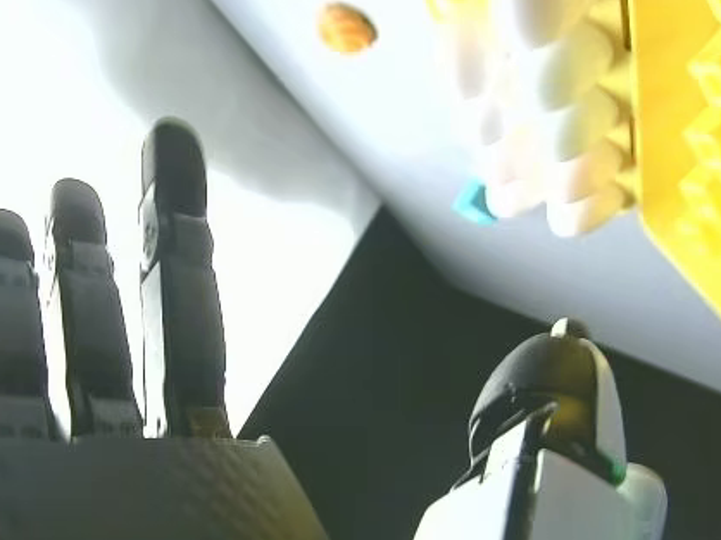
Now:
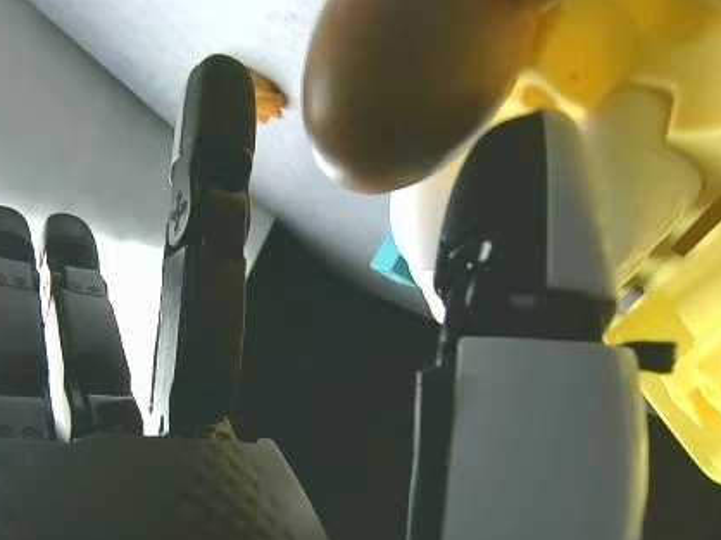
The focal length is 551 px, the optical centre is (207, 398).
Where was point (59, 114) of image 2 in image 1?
[211, 74]
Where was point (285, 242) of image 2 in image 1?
[388, 226]
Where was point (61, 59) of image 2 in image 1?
[217, 34]
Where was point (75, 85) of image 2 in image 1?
[225, 54]
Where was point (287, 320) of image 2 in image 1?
[383, 303]
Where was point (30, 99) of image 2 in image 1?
[192, 59]
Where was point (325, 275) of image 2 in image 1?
[422, 269]
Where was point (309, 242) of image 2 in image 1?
[407, 228]
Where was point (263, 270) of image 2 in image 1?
[363, 249]
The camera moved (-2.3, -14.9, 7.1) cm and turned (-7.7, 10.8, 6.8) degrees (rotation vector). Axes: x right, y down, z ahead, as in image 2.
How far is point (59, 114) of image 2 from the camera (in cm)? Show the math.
Match in image 1: (211, 74)
Lens distortion: too large to triangulate
Depth by eye ≈ 33.3 cm
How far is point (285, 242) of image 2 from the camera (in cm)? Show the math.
Match in image 1: (388, 226)
Lens distortion: small
Corrected for the turn = (388, 226) rotated by (7.7, -10.8, -6.8) degrees = (259, 135)
Shift in y = 135 − 242 = -107 px
Pixels from centre = 135 − 398 = -263 px
Depth = (focal length × move down − pixels from centre × move ahead) / shift = (551 × (-14.9) − (-263) × 7.1) / (-107) = (-8209.9 − (-1867.3)) / (-107) = -6342.6 / (-107) = 59.3 cm
